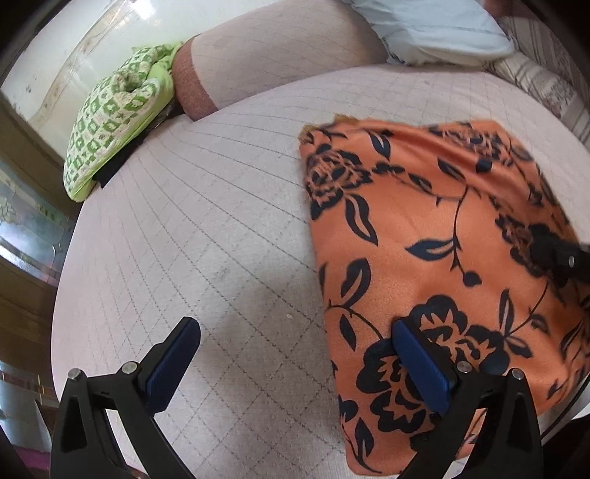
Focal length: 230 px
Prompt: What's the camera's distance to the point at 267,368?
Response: 15.1 cm.

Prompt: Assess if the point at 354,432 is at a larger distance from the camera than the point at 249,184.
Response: No.

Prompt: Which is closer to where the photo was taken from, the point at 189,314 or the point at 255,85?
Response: The point at 189,314.

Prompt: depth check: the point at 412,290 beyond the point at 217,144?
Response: No.

